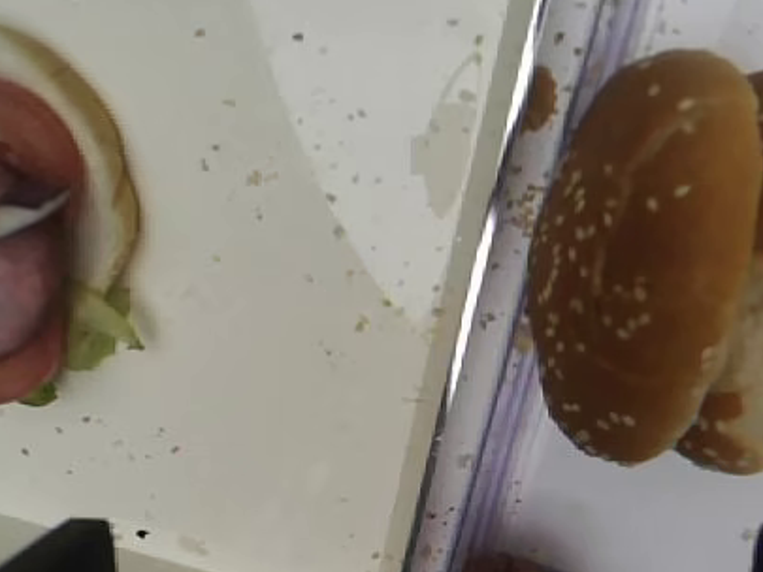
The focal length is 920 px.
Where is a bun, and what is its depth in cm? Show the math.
Pixel: (643, 243)
Endpoints: (594, 454), (686, 50)
Size in pixels = √((686 − 594)² + (454 − 50)²) = 414 px
Real size ≈ 8.0 cm
Distance = focal length × real size / size in pixels = 920 × 8.0 / 414 = 17.8 cm
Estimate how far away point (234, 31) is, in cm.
24.7
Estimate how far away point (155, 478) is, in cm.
30.0
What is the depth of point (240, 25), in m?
0.246
